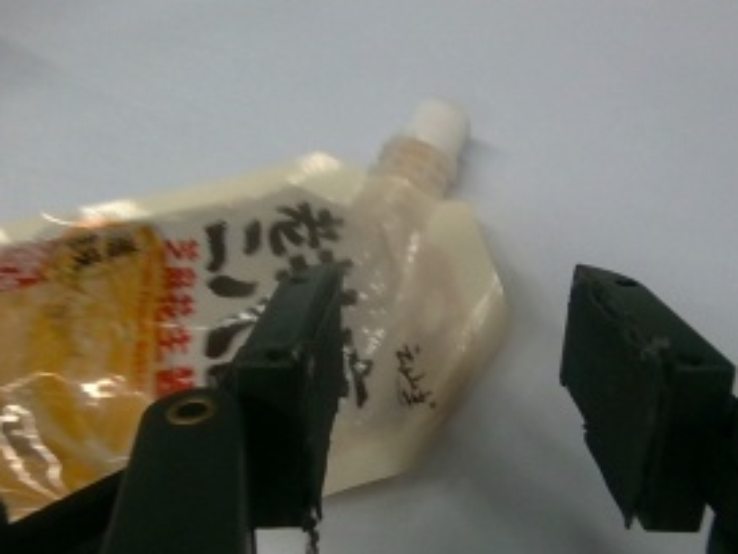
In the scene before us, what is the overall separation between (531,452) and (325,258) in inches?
2.53

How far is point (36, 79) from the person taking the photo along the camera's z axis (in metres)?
0.216

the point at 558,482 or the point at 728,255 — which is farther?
the point at 728,255

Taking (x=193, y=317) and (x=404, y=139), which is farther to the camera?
(x=404, y=139)

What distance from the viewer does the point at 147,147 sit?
0.190 meters

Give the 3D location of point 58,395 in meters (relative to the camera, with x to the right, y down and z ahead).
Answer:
(-0.065, 0.025, 0.126)

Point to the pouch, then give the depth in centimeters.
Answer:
[95,355], 13.0 centimeters

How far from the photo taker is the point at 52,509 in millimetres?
65

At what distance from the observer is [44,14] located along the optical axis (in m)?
0.238

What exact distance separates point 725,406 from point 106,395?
11.4 centimetres

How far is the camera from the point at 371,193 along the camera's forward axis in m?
0.154

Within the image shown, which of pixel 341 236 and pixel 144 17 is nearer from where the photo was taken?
pixel 341 236

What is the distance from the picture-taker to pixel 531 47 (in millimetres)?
196

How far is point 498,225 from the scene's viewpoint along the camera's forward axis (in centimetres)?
15.8

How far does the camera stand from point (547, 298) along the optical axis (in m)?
0.144

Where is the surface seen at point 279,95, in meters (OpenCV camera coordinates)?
(-0.029, -0.060, 0.197)

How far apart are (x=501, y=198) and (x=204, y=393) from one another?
0.366 feet
